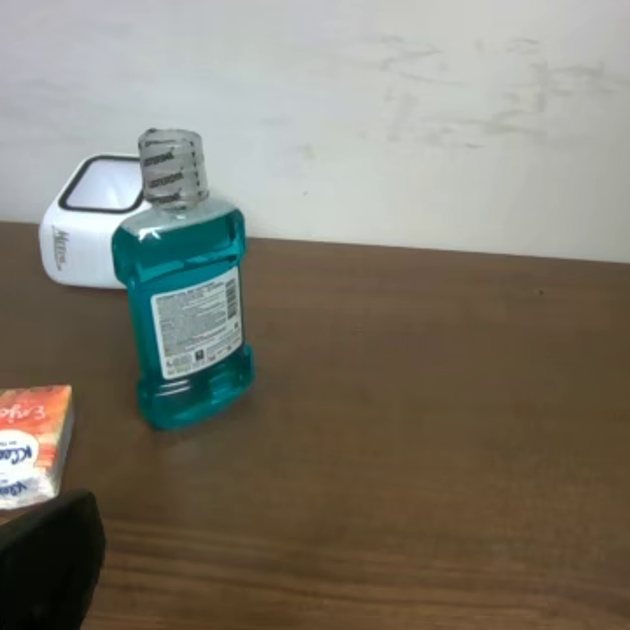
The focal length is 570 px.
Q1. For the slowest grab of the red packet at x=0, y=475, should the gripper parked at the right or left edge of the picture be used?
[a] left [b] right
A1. [b]

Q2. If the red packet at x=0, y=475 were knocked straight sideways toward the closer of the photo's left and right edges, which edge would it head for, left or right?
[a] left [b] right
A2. [a]

